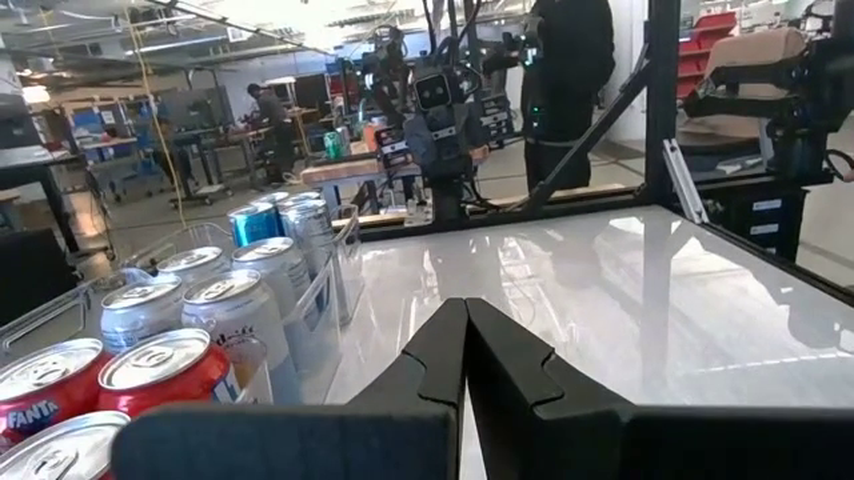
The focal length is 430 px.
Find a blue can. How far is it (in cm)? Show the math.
Position in the image: (256, 226)
Edges: (232, 230), (278, 216)
Apparent span = sqrt((278 - 232)**2 + (230 - 216)**2) = 48 px
Physical span ~ 5.2 cm
Distance = focal length * physical span / apparent span = 430 * 5.2 / 48 = 46.6 cm
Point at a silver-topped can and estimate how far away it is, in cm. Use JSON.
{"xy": [140, 314], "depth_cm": 30.2}
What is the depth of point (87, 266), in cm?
351.8
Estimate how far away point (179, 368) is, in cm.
22.4
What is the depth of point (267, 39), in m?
4.02
